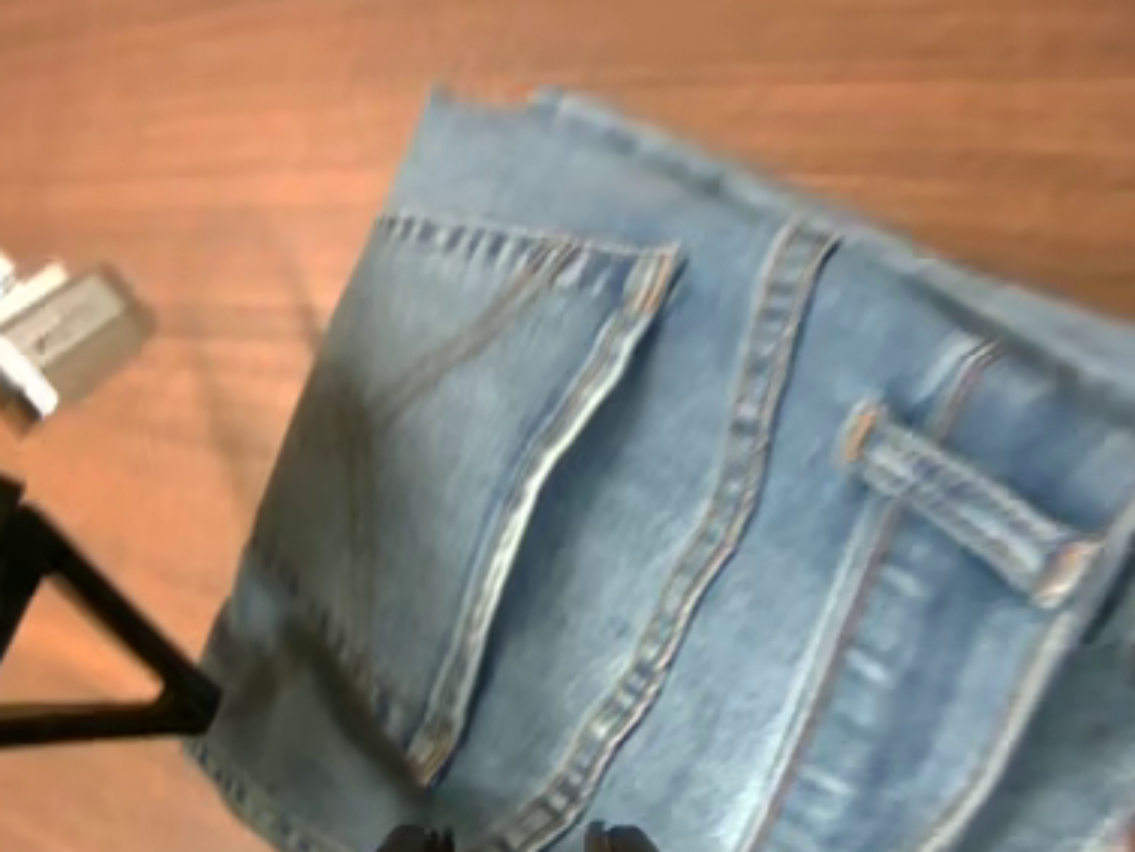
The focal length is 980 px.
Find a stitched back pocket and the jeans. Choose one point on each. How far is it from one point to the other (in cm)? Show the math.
Stitched back pocket: at (489, 320), depth ≈ 29.1 cm
Jeans: at (772, 525), depth ≈ 23.3 cm
Difference in the image plane ≈ 9.1 cm
Depth difference = 29.1 - 23.3 = 5.8 cm
Straight-line distance = √(difference in the image plane² + depth difference²) = √(9.1² + 5.8²) = 10.8 cm
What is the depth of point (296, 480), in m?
0.328
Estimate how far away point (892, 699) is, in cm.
21.1
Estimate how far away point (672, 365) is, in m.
0.256
